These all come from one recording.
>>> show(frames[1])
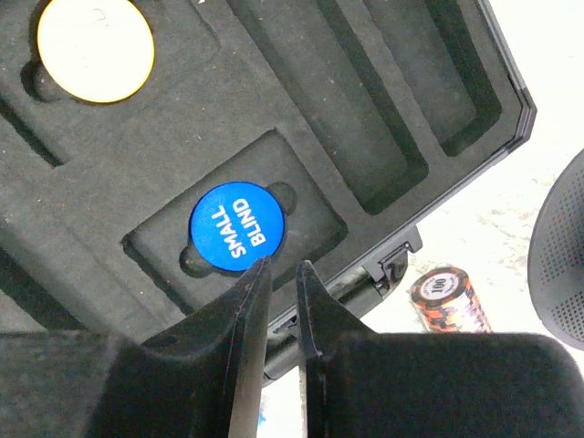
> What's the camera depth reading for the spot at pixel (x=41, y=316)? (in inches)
around 7.5 in
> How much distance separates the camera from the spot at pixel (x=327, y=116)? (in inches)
around 8.2 in
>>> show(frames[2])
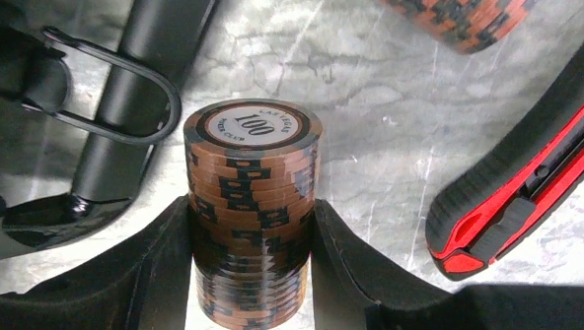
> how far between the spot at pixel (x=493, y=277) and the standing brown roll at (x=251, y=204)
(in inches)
around 6.5 in
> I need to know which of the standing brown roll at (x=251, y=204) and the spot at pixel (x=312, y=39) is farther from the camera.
the spot at pixel (x=312, y=39)
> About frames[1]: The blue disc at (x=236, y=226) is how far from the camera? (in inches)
around 8.0 in
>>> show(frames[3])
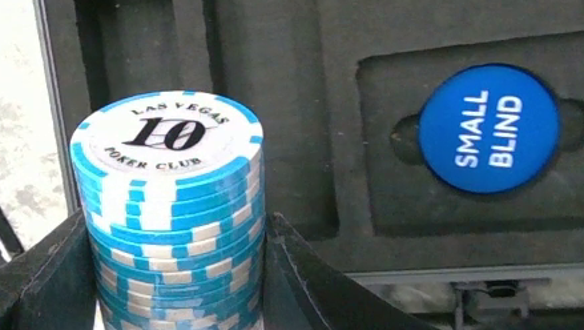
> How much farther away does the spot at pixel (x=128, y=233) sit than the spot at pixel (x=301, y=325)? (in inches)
around 0.9 in
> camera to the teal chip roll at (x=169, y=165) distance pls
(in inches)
around 4.2 in
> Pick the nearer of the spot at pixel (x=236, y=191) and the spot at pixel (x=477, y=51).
the spot at pixel (x=236, y=191)
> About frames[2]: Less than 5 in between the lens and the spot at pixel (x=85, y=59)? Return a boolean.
false
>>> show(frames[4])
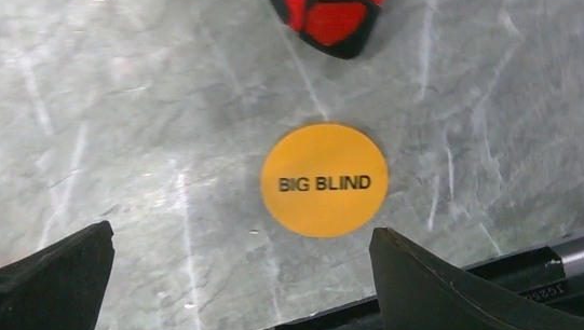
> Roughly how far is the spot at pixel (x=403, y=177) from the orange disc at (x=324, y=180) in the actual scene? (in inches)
around 1.2 in
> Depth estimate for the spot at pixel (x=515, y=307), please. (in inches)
around 3.3 in
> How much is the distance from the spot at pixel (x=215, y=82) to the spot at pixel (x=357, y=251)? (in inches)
around 3.6 in
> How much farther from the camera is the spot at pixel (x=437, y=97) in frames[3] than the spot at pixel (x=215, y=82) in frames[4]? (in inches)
2.3 in
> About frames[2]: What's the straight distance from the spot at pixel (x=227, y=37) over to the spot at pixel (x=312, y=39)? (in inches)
around 1.2 in
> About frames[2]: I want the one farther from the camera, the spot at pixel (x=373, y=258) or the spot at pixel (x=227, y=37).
the spot at pixel (x=227, y=37)
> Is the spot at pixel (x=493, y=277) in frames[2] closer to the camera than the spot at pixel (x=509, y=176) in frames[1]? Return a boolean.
true
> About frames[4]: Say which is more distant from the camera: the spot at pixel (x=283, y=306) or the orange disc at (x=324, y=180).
the spot at pixel (x=283, y=306)
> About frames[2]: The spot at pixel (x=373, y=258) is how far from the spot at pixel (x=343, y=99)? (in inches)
around 3.5 in
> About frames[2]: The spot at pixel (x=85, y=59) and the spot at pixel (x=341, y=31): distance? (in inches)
around 3.7 in
